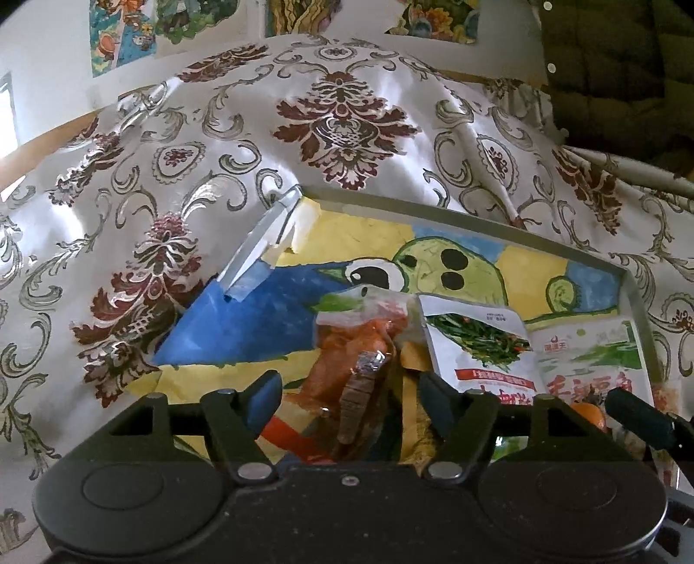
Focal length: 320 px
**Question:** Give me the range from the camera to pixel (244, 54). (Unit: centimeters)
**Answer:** About 42.1 centimeters

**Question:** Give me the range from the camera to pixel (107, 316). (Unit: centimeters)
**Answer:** About 23.1 centimeters

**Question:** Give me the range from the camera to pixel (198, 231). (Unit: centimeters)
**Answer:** About 28.2 centimeters

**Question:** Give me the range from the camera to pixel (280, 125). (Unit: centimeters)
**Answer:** About 32.9 centimeters

